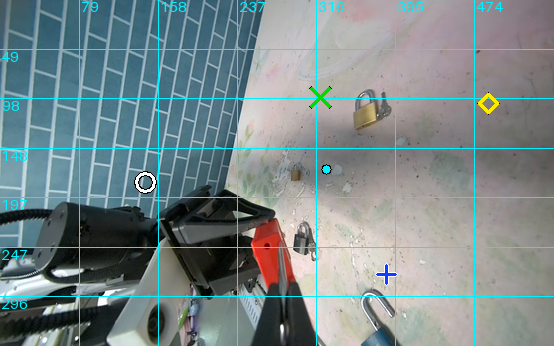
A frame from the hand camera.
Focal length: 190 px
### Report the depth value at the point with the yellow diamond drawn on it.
19 centimeters

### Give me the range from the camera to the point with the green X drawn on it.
38 centimeters

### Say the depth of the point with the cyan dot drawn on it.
35 centimeters

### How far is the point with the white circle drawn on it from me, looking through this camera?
65 centimeters

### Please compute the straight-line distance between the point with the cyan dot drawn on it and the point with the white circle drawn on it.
61 centimeters

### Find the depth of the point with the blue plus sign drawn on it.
25 centimeters

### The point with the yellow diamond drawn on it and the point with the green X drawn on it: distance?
24 centimeters

